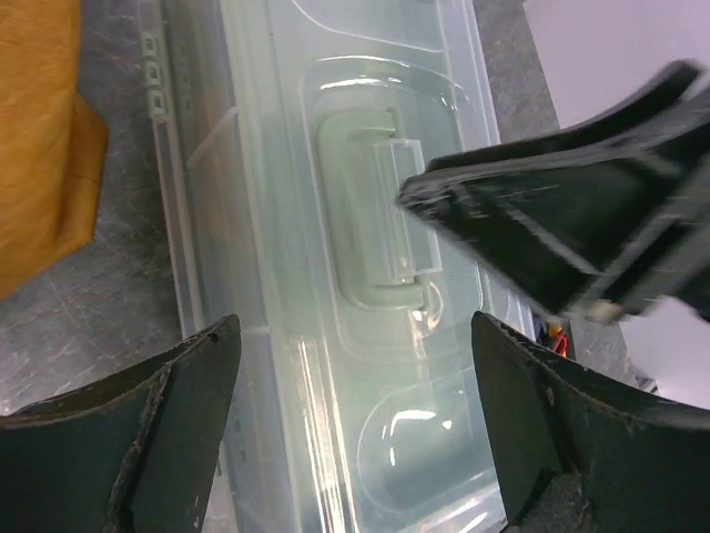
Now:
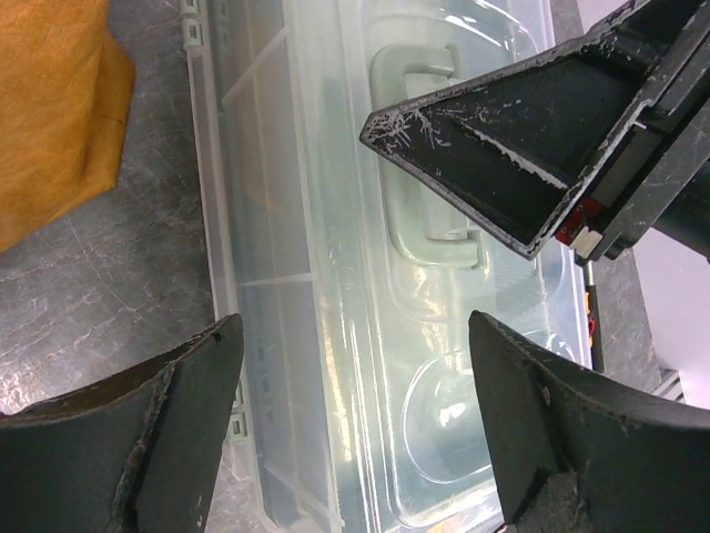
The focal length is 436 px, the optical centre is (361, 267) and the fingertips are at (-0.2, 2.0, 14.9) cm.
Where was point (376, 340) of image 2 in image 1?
[328, 385]
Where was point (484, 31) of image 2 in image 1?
[421, 91]
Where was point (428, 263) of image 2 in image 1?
[377, 308]
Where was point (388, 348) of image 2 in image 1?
[341, 391]
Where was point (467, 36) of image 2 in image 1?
[406, 97]
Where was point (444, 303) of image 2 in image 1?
[396, 344]
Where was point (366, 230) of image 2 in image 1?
[314, 284]
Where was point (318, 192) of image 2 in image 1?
[270, 253]
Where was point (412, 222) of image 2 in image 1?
[359, 272]
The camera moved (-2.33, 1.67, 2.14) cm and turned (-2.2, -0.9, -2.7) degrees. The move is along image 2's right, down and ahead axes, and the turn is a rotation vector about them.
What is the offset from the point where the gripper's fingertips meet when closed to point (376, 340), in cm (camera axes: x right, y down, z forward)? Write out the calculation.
In image 1: (328, 385)
Lens distortion: small
Without the rotation = (328, 385) rotated by (2.2, 0.9, 2.7) degrees = (330, 366)
Parallax in x = 330 - 376 = -46 px
Pixels from centre = 330 - 361 = -31 px
Depth = (focal length × move right - pixels from centre × move ahead) / parallax = (436 × (-2.33) - (-31) × 2.14) / (-46) = (-1015.88 - (-66.34)) / (-46) = -949.54 / (-46) = 20.6 cm
Right of the camera = (x - centre x) × depth / focal length = (376 - 361) × 20.6 / 436 = 0.7 cm
Down from the camera = (y - centre y) × depth / focal length = (340 - 267) × 20.6 / 436 = 3.4 cm
Offset = (right, down, depth) - fingertips = (0.7, 3.4, 20.6) - (-0.2, 2.0, 14.9) = (0.9, 1.4, 5.7) cm
Between the fingers? no
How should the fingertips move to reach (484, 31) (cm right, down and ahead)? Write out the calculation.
In image 1: (421, 91)
Lens distortion: small
Without the rotation = (421, 91) rotated by (2.2, 0.9, 2.7) degrees = (438, 74)
Parallax in x = 438 - 484 = -46 px
Pixels from centre = 438 - 361 = 77 px
Depth = (focal length × move right - pixels from centre × move ahead) / parallax = (436 × (-2.33) - 77 × 2.14) / (-46) = (-1015.88 - 164.78) / (-46) = -1180.66 / (-46) = 25.7 cm
Right of the camera ≈ 7.3 cm
Down from the camera ≈ -14.1 cm
Offset = (right, down, depth) - fingertips = (7.3, -14.1, 25.7) - (-0.2, 2.0, 14.9) = (7.5, -16.1, 10.8) cm
Between the fingers? no
